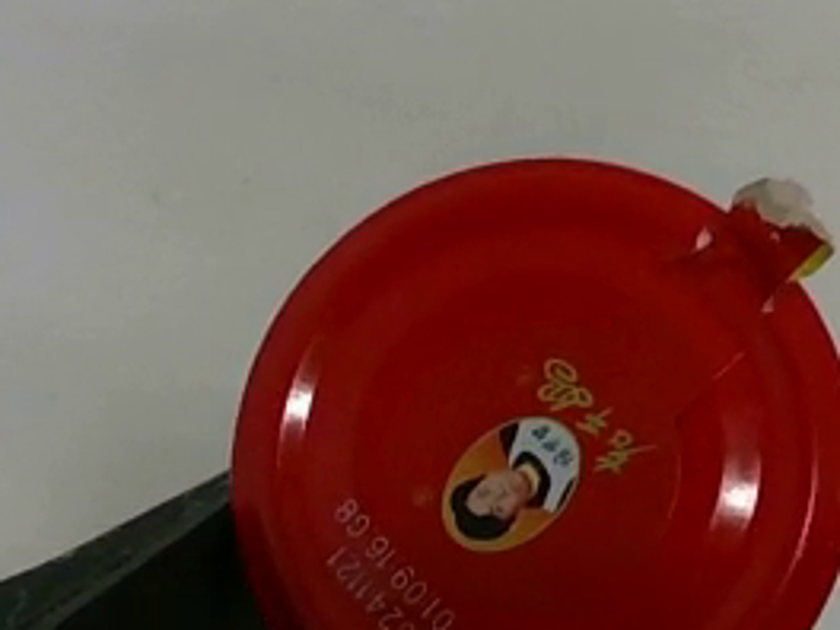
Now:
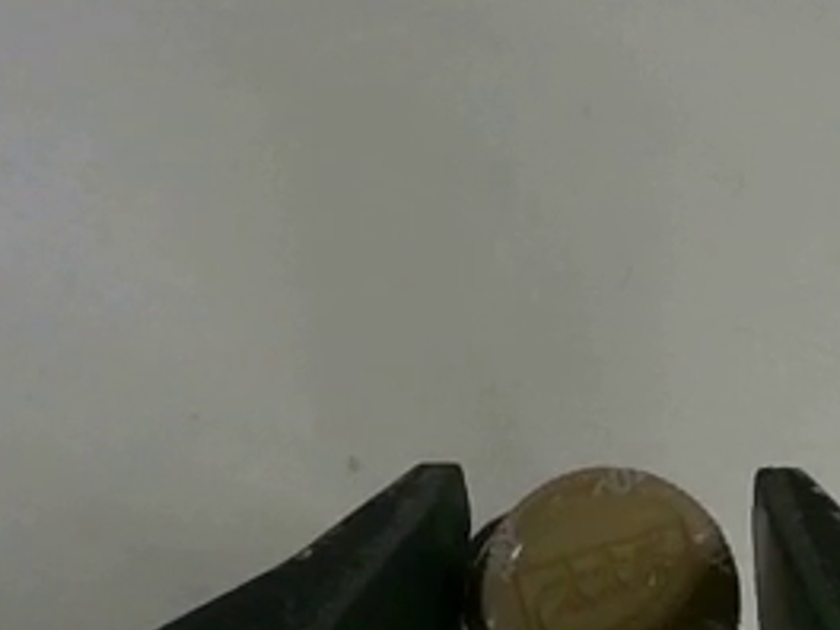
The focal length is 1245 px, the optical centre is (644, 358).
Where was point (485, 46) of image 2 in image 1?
[38, 160]
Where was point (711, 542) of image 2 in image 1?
moved
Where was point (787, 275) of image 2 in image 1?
hidden
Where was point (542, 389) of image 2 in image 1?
hidden
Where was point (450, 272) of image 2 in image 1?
[46, 415]
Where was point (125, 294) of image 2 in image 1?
out of view
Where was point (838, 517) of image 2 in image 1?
on the gripper
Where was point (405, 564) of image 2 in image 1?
on the gripper
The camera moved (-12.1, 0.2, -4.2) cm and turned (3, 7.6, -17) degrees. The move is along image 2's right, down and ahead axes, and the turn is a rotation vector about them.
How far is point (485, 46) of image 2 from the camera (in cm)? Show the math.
Match in image 1: (38, 160)
Lens distortion: small
Without the rotation = (38, 160) rotated by (-3, -7.6, 17) degrees = (-88, 10)
Shift in x = -88 − 485 = -573 px
Pixels from centre = -88 − 644 = -732 px
Depth = (focal length × move right − pixels from centre × move ahead) ÷ shift = (1245 × (-12.1) − (-732) × (-4.2)) ÷ (-573) = (-15064.5 − 3074.4) ÷ (-573) = -18138.9 ÷ (-573) = 31.7 cm
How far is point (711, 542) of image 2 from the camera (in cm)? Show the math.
Match in image 1: it moved, so can't triangulate
Estimated depth ≈ 13.4 cm
